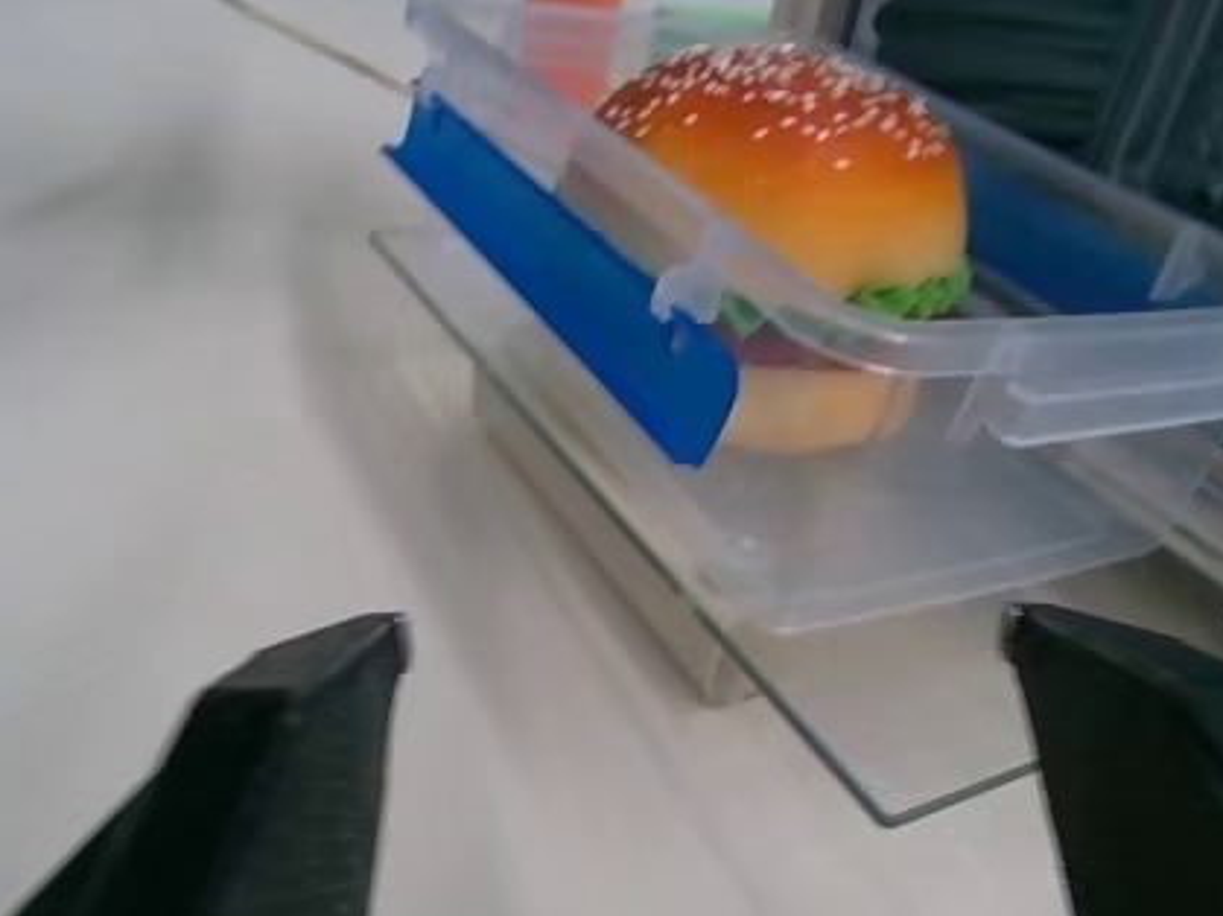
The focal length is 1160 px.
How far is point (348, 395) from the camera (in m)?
0.326
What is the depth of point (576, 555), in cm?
28.0
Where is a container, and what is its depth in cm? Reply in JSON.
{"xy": [1098, 371], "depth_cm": 20.5}
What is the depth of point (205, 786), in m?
0.069
